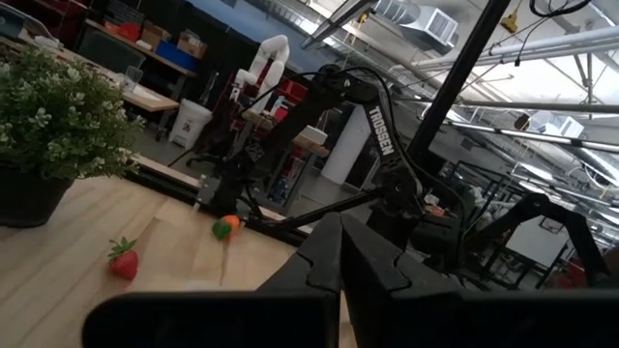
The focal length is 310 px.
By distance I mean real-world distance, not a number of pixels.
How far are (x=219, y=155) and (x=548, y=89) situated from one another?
4.260 m

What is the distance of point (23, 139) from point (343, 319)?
526 mm

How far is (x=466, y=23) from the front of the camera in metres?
3.616

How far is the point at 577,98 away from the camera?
12.664ft

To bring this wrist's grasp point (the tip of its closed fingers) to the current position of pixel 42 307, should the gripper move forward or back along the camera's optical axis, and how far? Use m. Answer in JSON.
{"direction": "forward", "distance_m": 0.198}

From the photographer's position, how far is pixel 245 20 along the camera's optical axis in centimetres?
456.7

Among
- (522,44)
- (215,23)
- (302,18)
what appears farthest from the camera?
(302,18)

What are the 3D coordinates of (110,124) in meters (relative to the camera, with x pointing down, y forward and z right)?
(-0.063, 0.373, -0.241)

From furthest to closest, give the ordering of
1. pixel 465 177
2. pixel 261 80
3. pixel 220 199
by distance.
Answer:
pixel 465 177, pixel 261 80, pixel 220 199

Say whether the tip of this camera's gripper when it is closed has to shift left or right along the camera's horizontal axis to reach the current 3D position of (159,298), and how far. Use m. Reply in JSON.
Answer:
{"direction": "left", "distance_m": 0.027}

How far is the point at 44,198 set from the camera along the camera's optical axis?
1.239 feet

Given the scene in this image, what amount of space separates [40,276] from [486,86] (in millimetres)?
5481

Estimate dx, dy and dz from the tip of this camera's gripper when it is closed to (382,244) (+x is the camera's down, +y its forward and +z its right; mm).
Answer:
(-2, -29, 8)

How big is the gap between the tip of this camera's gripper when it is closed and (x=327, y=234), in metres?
0.024

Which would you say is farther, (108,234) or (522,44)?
(522,44)

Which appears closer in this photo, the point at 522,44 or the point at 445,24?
the point at 522,44

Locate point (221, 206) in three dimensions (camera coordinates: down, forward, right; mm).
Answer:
(67, 710, -205)

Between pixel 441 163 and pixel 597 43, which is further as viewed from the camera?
pixel 441 163

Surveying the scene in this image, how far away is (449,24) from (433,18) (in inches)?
7.87

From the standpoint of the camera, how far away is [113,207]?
0.537 meters

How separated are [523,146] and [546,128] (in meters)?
0.506

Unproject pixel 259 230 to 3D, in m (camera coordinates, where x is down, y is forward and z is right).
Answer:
(0.128, 0.747, -0.124)

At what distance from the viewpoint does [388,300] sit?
2.30 inches

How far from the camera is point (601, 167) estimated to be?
4545 millimetres

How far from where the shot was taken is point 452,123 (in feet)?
17.404

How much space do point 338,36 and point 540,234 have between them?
4167 mm

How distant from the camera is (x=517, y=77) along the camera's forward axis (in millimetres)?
4141
